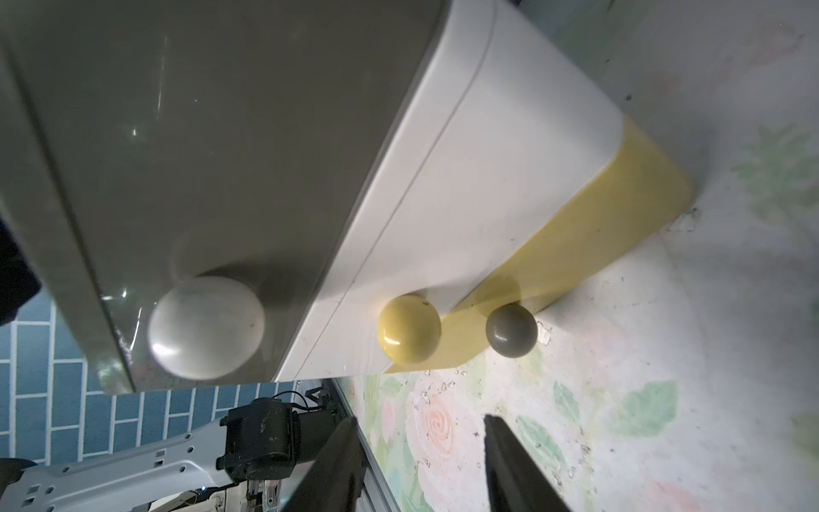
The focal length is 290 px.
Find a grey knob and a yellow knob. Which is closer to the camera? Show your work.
Grey knob: at (510, 330), depth ≈ 15.7 cm
Yellow knob: at (408, 329), depth ≈ 11.9 cm
Comparison: 11.9 < 15.7
Closer to the camera: yellow knob
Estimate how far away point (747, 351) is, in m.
0.115
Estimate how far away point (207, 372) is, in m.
0.082
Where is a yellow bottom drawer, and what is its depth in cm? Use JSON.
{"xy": [620, 199], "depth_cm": 11.1}
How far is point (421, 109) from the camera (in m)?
0.066
